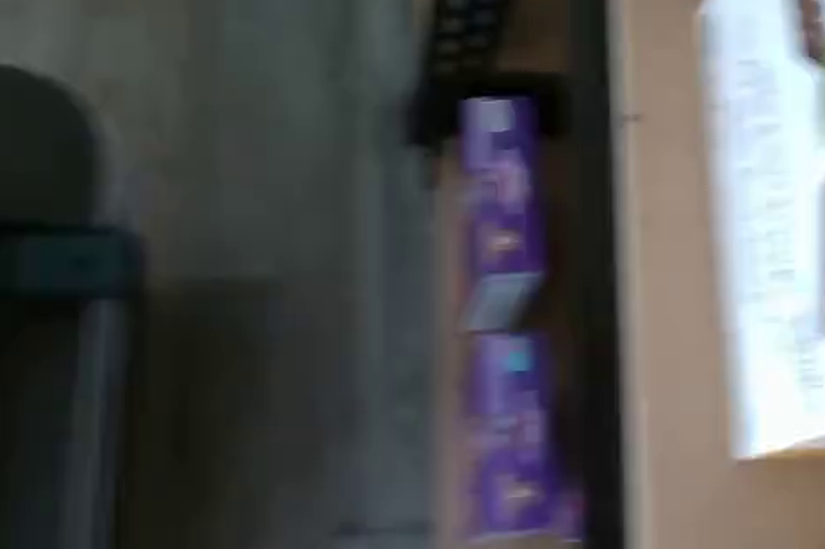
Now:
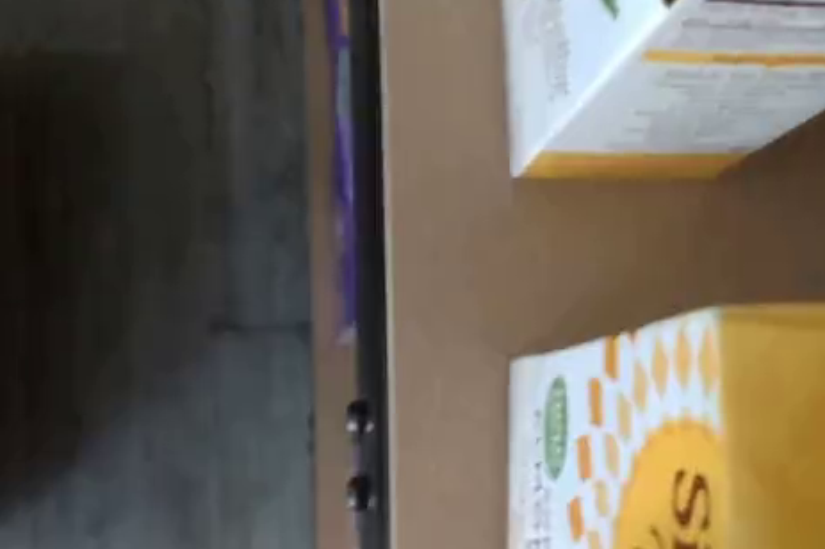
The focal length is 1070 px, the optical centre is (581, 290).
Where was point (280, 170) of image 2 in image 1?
[406, 378]
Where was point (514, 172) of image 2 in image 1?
[738, 454]
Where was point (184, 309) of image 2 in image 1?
[313, 513]
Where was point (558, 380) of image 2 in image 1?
out of view
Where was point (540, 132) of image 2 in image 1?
[785, 436]
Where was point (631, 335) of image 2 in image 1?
out of view
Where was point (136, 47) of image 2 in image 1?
[280, 268]
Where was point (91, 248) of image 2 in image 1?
[232, 455]
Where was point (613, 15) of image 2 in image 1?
out of view
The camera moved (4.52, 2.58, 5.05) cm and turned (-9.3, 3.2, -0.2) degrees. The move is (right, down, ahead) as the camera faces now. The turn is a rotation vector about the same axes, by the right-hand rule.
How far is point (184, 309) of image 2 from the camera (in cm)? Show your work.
Same point in image 1: (313, 513)
Lens distortion: small
Without the rotation = (313, 513) rotated by (9.3, -3.2, 0.2) degrees = (254, 337)
Disparity in x = 254 - 184 = 70 px
Pixels from centre = 254 - 581 = -327 px
Depth = (focal length · move right - pixels from centre · move ahead) / disparity = (1070 · 4.52 - (-327) · 5.05) / 70 = (4836.4 - (-1651.35)) / 70 = 6487.75 / 70 = 92.7 cm
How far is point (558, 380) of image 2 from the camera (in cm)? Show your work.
Same point in image 1: out of view, so can't triangulate
Depth by eye ≈ 20.0 cm
